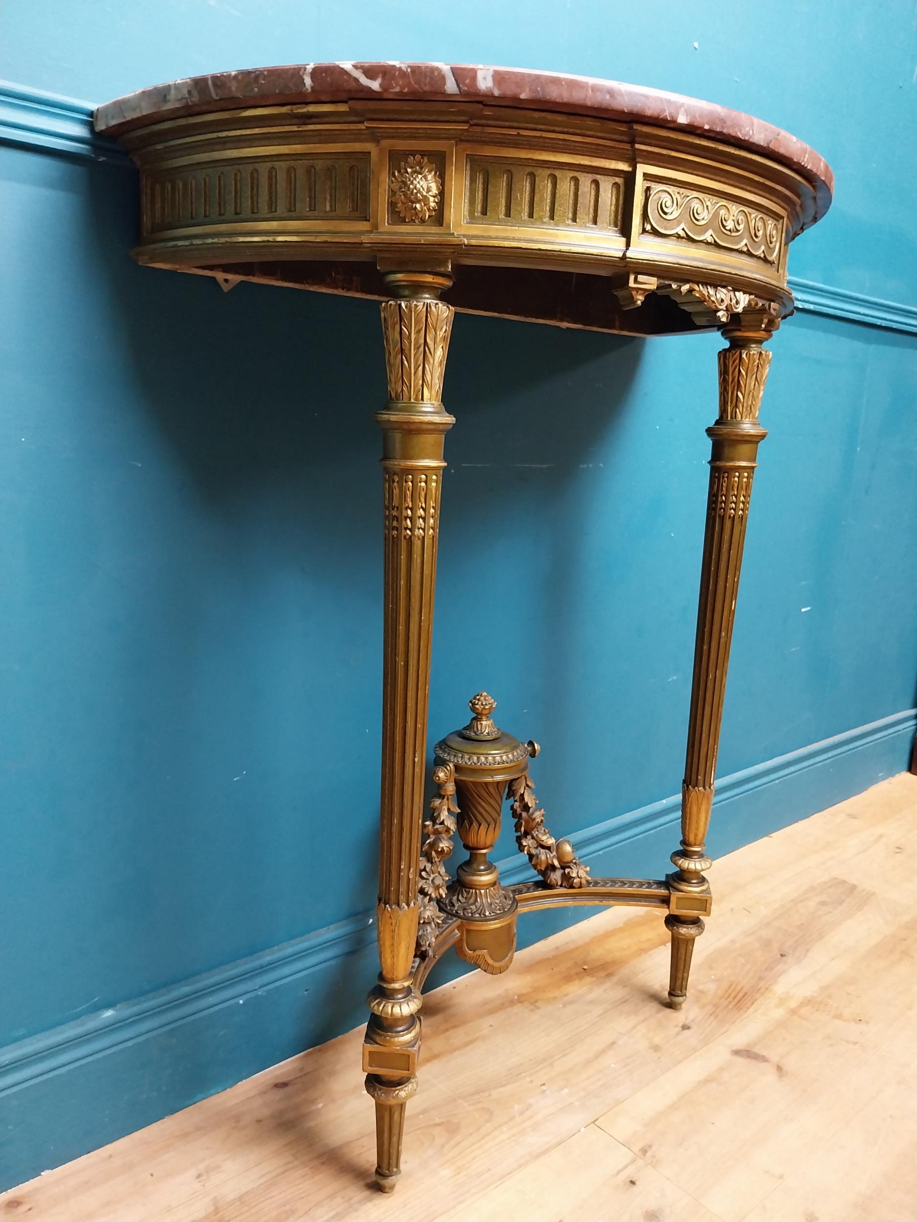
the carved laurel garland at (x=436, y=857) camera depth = 4.5 feet
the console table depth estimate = 3.3 feet
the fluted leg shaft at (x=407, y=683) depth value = 3.6 feet
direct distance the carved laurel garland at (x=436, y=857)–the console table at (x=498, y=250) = 2.2 feet
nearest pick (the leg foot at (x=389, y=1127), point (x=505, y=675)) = the leg foot at (x=389, y=1127)
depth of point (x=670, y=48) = 5.1 feet
